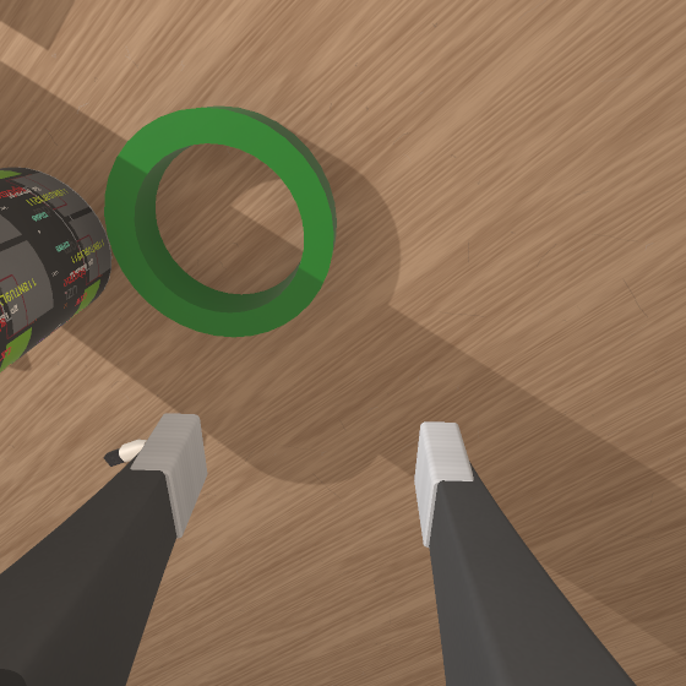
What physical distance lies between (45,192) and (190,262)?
6.8cm

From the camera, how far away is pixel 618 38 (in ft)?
0.64

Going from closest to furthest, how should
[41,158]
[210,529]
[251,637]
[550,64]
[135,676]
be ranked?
1. [550,64]
2. [41,158]
3. [210,529]
4. [251,637]
5. [135,676]

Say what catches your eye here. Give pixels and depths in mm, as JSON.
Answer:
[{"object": "plug", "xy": [124, 452], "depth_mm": 296}]

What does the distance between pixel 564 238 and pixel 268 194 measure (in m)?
0.14

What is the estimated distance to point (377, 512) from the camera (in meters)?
0.32

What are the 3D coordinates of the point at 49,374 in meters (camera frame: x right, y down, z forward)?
(-0.172, 0.018, 0.283)

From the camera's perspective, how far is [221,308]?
0.24 m

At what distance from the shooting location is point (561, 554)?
0.33 m

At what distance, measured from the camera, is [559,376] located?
269 millimetres

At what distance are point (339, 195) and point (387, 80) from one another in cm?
5.2

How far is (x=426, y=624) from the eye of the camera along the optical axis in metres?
0.38

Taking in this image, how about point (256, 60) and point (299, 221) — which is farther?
point (299, 221)

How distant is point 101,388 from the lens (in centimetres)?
28.7

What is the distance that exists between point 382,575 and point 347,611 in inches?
2.02

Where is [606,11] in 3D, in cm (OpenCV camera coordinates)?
(10.5, -13.1, 19.1)

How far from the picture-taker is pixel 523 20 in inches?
7.62

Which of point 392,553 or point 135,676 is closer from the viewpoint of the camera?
point 392,553
